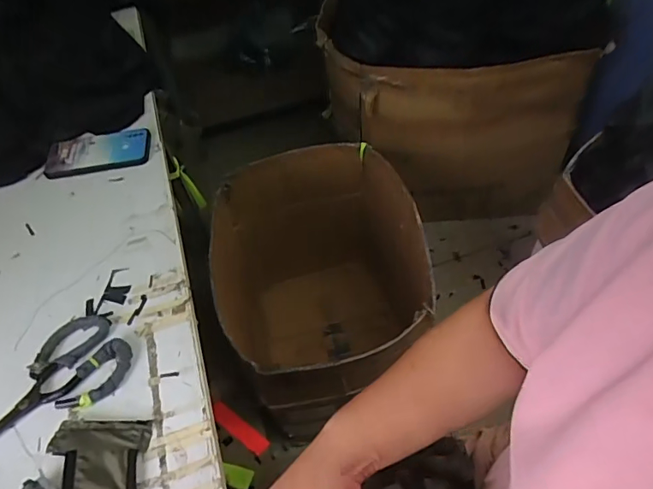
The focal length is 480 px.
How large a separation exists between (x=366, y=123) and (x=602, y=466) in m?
1.066

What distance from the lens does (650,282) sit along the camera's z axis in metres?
0.239

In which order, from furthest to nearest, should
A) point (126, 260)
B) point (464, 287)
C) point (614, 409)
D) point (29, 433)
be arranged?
point (464, 287)
point (126, 260)
point (29, 433)
point (614, 409)

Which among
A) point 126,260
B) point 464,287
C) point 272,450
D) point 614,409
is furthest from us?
point 464,287

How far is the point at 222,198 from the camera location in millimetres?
1093

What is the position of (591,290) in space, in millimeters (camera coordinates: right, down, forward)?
(152, 26, 276)

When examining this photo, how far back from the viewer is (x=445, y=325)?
0.428 meters

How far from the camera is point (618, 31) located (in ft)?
3.673

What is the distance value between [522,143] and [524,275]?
3.381 ft

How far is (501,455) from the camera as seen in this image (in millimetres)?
493

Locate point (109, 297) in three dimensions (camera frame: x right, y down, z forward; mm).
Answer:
(-278, 69, 620)

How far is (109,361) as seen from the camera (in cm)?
56.1

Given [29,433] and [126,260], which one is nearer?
[29,433]

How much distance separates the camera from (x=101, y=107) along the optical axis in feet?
2.713

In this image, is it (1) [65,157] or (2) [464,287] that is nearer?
(1) [65,157]

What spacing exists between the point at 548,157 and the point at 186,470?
4.146ft

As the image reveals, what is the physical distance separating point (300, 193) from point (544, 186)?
2.522ft

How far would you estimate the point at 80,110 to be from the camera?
0.826 m

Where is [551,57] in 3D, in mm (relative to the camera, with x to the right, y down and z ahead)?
(531, -442, 1141)

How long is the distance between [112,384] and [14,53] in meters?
0.633

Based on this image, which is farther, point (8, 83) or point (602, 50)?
point (602, 50)

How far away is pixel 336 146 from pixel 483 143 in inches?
16.27

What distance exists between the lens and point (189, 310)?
23.80 inches
